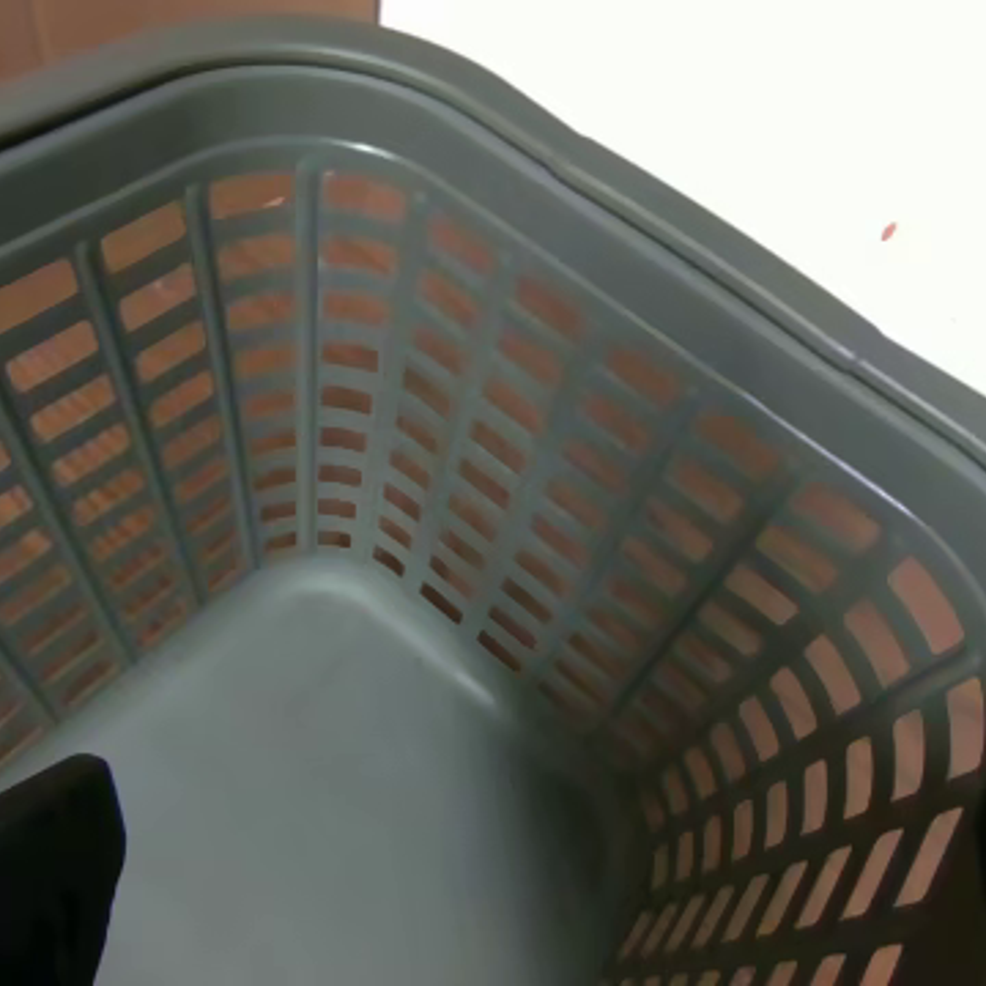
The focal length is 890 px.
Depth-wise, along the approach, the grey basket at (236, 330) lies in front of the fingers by 20.8 cm.
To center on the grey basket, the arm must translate left.
